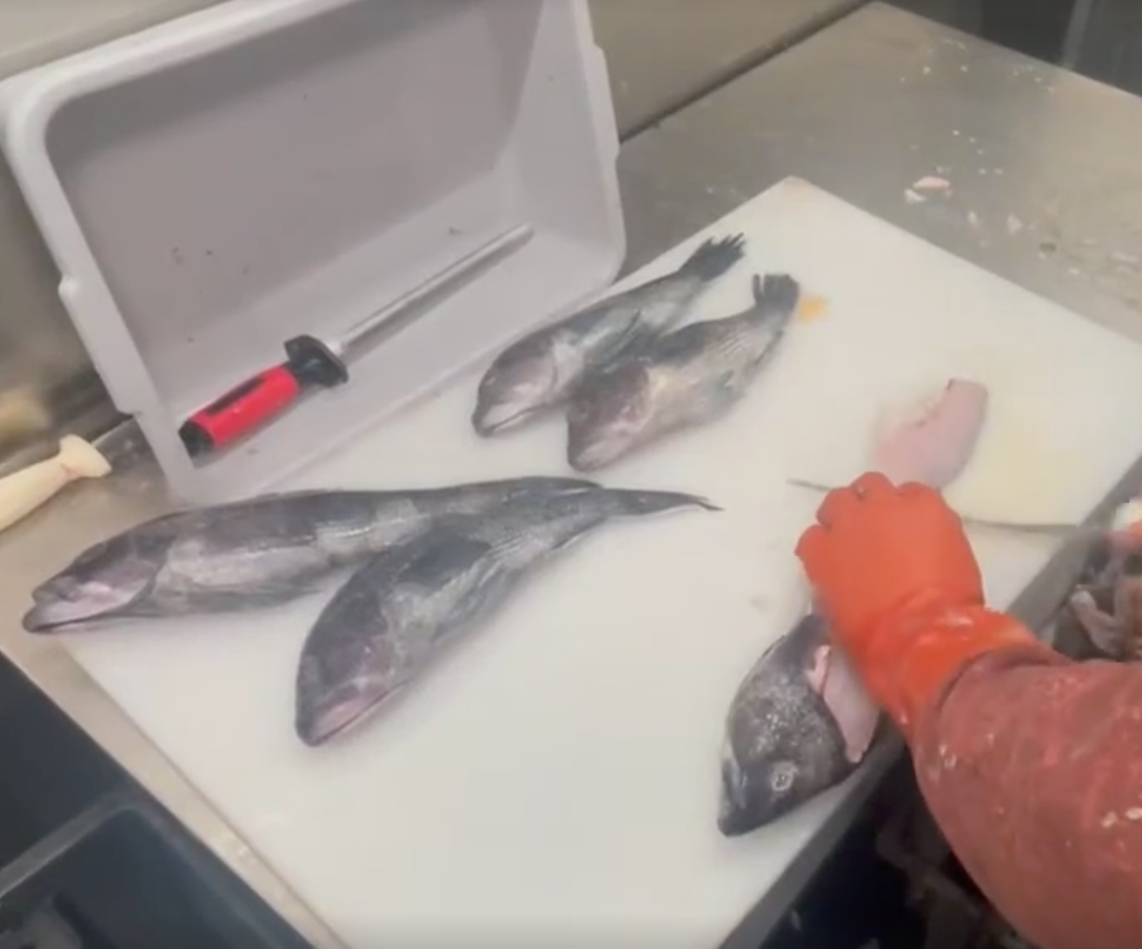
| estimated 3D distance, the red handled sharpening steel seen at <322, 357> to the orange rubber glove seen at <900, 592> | 0.5 meters. |
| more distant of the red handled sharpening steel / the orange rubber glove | The red handled sharpening steel. |
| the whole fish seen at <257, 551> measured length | 0.4 meters. |
